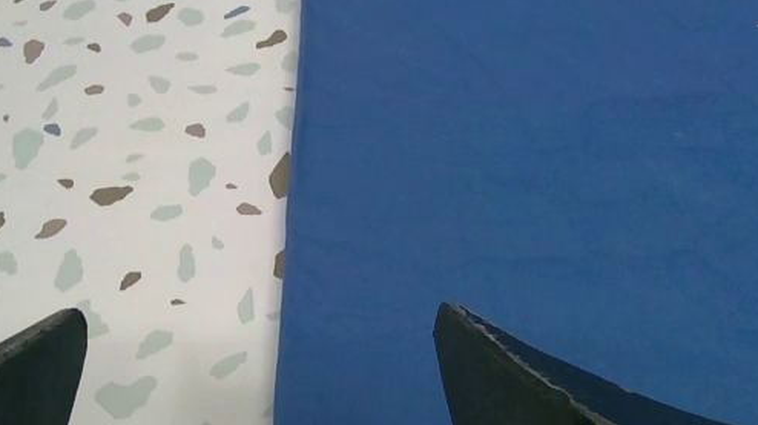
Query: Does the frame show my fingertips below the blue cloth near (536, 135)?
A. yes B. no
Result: A
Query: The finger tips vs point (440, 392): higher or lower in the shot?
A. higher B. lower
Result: A
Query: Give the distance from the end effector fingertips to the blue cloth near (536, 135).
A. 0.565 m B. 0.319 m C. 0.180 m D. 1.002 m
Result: C
